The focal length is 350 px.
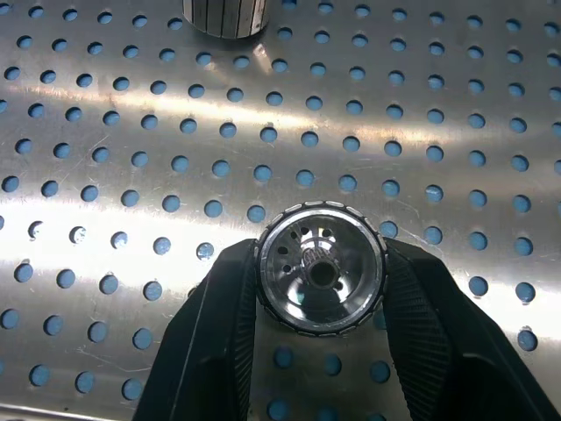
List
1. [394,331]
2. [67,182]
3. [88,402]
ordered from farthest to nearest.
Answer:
1. [67,182]
2. [88,402]
3. [394,331]

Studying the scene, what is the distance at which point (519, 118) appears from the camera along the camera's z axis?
5.88 inches

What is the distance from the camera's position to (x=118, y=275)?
12.3cm

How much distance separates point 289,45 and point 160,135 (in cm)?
7.2

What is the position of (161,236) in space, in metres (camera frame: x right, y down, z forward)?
(-0.042, 0.010, 0.128)

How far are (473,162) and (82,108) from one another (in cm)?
16.5

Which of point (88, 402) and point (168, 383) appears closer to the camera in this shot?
point (168, 383)

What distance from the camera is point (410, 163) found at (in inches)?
5.53

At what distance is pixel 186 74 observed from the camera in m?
0.151

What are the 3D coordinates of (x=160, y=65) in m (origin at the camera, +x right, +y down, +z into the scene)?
(-0.051, -0.064, 0.153)

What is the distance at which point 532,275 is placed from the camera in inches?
4.98

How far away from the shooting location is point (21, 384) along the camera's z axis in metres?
0.112

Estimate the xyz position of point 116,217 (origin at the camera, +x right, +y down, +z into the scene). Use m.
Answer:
(-0.060, 0.003, 0.129)

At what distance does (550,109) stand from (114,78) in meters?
0.192

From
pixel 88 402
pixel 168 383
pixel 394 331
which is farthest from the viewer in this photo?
pixel 88 402

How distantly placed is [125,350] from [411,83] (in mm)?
157

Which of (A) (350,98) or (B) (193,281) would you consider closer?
(B) (193,281)

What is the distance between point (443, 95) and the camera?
0.499 ft

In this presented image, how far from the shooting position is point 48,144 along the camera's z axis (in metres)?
0.139

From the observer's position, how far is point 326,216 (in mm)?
97

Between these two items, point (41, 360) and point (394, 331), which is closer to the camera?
point (394, 331)

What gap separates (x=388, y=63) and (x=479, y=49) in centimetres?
4.6

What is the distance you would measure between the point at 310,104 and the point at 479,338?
113mm
